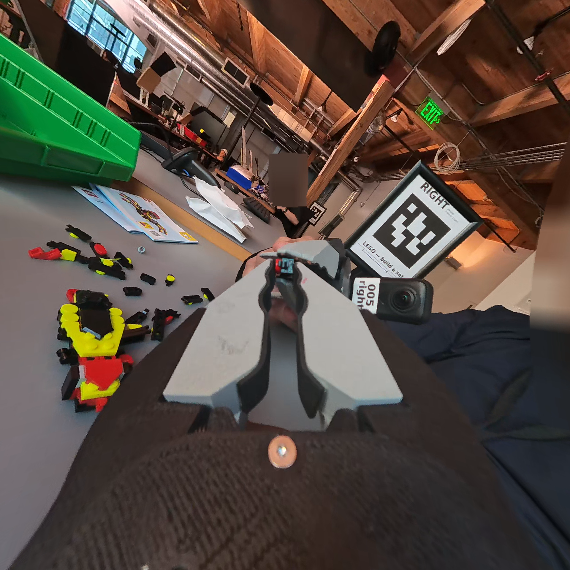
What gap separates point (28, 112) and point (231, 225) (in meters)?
0.336

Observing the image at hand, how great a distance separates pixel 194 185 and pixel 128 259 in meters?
0.548

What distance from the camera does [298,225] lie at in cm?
302.9

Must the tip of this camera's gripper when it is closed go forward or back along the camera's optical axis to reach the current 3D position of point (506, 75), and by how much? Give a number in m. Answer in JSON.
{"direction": "forward", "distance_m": 2.595}

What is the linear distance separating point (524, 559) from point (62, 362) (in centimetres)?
19.1

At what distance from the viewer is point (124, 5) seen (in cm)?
484.1

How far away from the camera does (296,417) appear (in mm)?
216

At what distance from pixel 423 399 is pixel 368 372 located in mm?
15

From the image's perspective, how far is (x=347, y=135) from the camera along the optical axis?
3.419 meters

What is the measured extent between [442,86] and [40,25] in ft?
14.076

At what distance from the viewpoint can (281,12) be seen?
2.897 m

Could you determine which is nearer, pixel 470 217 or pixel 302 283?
pixel 302 283

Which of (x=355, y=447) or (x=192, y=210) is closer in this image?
(x=355, y=447)

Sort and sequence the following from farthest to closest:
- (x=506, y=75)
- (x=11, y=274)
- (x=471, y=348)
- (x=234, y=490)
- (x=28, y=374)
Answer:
1. (x=506, y=75)
2. (x=471, y=348)
3. (x=11, y=274)
4. (x=28, y=374)
5. (x=234, y=490)

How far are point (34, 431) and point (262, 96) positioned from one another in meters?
4.481

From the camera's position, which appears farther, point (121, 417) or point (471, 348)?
point (471, 348)

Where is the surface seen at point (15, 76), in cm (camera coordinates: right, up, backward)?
(-39.6, 30.8, -35.2)

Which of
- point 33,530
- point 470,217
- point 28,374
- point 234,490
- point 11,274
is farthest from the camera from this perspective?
point 470,217

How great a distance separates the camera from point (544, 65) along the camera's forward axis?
245.7 cm

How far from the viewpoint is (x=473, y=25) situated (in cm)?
251.3

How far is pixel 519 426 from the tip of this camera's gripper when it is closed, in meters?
0.350

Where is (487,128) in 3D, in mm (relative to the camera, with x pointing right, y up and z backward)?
(2848, 2200, -3366)

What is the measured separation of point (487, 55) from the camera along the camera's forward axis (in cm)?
268.5

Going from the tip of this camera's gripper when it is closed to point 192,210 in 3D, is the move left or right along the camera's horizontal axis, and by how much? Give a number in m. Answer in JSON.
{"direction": "left", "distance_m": 0.187}

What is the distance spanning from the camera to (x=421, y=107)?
3.292 meters

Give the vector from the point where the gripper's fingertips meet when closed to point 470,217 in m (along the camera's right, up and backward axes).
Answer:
(0.504, 0.168, -0.498)

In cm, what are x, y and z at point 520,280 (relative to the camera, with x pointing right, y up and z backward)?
(275.2, 4.7, -279.0)
